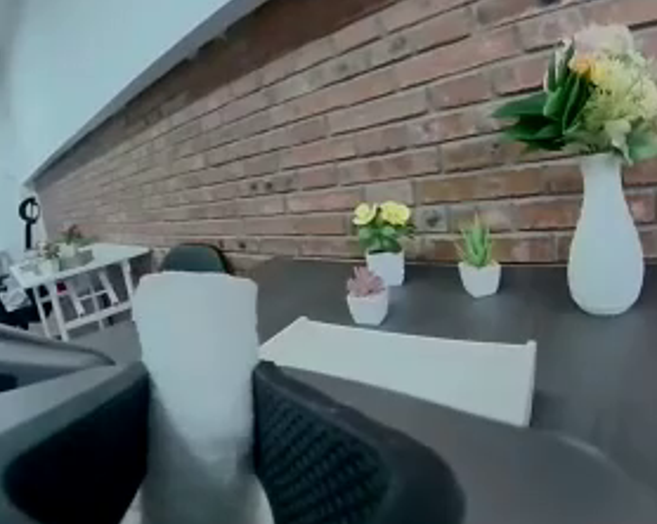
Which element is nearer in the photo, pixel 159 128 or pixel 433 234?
pixel 433 234

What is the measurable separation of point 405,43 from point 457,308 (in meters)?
0.487

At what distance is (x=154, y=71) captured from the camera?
3.124ft

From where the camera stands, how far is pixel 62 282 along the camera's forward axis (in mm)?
1249

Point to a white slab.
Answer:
[400, 364]

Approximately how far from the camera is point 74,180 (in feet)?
6.346

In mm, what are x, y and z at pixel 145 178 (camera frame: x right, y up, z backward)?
(-756, 339, -1331)

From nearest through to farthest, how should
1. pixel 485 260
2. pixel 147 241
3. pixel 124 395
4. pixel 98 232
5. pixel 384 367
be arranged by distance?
pixel 124 395 < pixel 384 367 < pixel 485 260 < pixel 147 241 < pixel 98 232

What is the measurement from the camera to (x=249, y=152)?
0.954m

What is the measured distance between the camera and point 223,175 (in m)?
1.050

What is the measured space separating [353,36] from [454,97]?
251 mm

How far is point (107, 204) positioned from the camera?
5.442ft

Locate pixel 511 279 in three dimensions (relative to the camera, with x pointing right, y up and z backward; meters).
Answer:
(0.310, -0.037, -0.626)

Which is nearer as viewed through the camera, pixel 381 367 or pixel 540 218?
pixel 381 367

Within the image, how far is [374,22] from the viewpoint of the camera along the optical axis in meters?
0.648

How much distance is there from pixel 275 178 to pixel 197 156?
1.157 ft

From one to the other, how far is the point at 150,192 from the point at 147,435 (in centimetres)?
146.0

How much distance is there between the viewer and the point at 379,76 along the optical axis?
692 millimetres
